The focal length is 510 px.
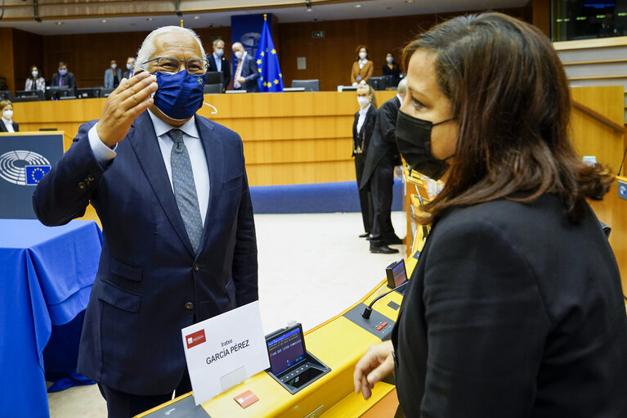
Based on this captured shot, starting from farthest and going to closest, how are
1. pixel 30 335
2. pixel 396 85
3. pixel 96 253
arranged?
1. pixel 396 85
2. pixel 96 253
3. pixel 30 335

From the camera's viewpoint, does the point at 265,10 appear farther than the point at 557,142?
Yes

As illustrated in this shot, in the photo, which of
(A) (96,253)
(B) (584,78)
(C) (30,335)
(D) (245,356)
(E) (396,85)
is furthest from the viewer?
(E) (396,85)

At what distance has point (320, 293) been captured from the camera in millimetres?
4094

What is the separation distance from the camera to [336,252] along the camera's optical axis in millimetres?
5348

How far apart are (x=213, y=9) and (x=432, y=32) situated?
38.3ft

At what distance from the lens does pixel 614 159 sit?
717 centimetres

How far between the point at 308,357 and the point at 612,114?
741 centimetres

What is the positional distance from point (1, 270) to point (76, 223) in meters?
0.56

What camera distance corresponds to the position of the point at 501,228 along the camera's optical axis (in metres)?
0.60

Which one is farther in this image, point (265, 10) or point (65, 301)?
point (265, 10)

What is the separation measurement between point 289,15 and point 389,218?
372 inches

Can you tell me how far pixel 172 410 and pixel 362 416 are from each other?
0.50m

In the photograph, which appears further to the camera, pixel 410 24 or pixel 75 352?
pixel 410 24

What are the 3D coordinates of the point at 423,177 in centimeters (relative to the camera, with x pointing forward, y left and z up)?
(417, -91, 25)

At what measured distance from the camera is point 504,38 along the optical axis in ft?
2.23

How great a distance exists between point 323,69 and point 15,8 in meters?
7.75

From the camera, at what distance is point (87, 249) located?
256cm

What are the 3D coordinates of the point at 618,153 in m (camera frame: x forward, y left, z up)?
(7.17, -4.30, 0.78)

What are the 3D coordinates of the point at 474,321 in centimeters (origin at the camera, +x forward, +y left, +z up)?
(59, -19, -13)

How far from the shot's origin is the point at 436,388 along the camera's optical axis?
0.63 m

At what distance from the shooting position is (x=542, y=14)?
37.4 feet

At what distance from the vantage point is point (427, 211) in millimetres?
736
